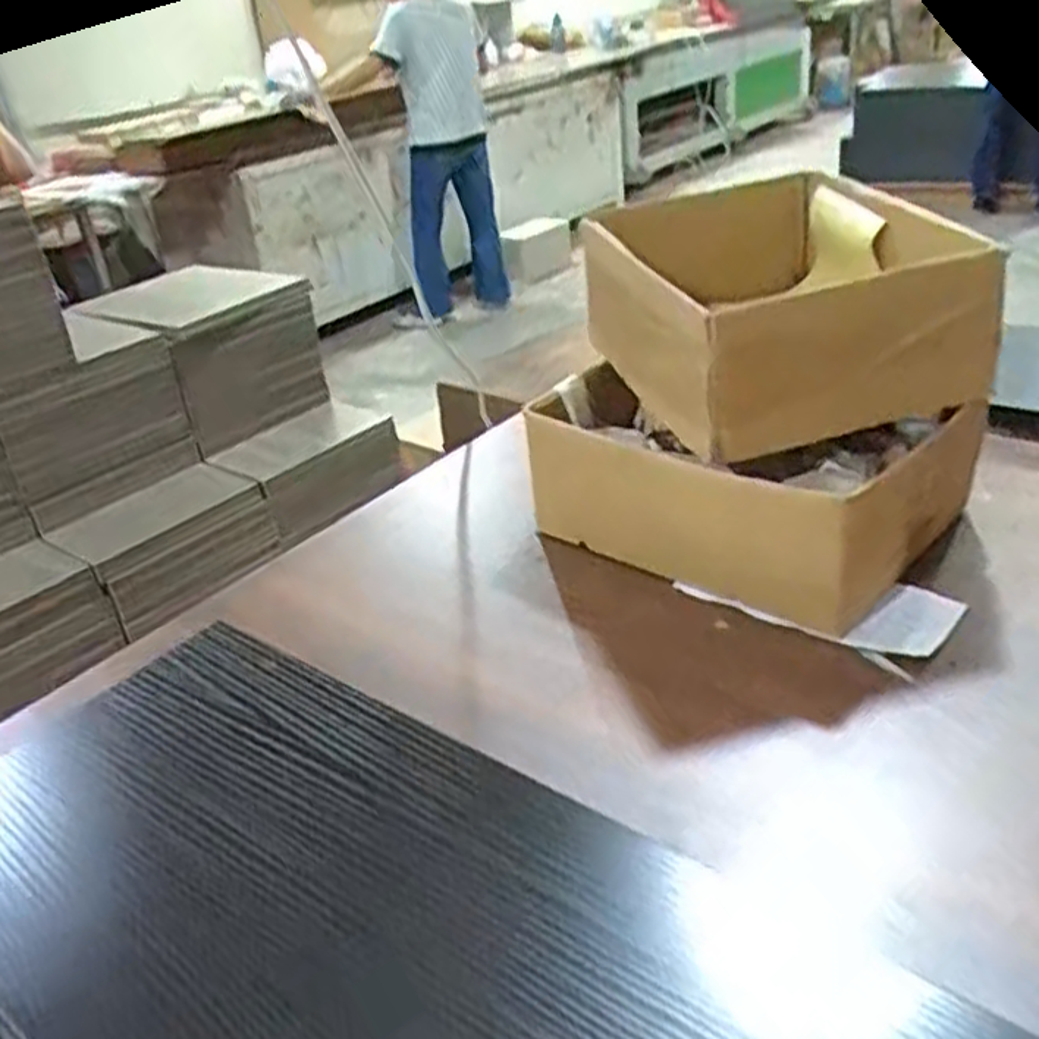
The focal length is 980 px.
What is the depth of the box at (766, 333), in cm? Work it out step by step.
Edges: (590, 341), (1006, 262)
Actual size ≈ 34.9 cm
Apparent size = √((1006 - 590)² + (341 - 262)²) = 423 px
Distance = focal length · actual size / apparent size = 980 · 34.9 / 423 = 80.9 cm
